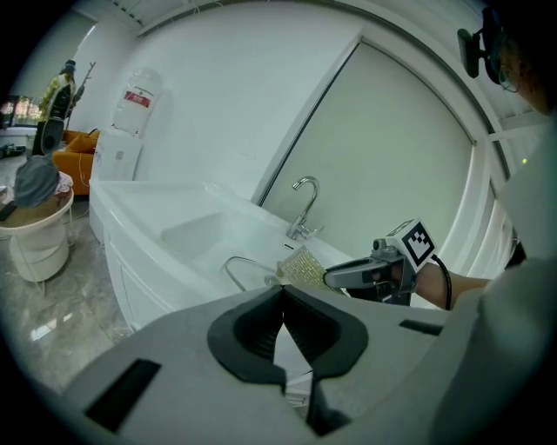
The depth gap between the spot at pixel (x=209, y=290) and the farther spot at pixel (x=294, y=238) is 42.0 centimeters.
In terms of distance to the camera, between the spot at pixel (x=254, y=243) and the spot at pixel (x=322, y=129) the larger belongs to the spot at pixel (x=322, y=129).
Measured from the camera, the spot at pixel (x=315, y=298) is 8.1 centimeters away.
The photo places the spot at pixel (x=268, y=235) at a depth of 52.6 centimeters.
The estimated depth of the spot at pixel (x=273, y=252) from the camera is 52.8 centimeters.
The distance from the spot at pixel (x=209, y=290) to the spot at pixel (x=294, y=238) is 45.1 centimeters.
